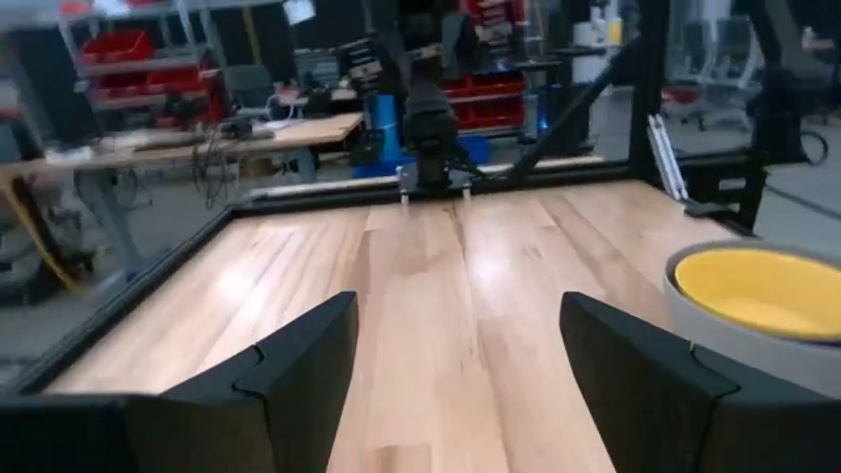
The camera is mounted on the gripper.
Input: In which lateral direction, left or right, does the yellow bowl at (770, 289) sit relative to the gripper?
Output: Right.
Input: How far is it, along the gripper's heading, from the fingertips to the yellow bowl at (770, 289)?
Output: ~9.0 inches.
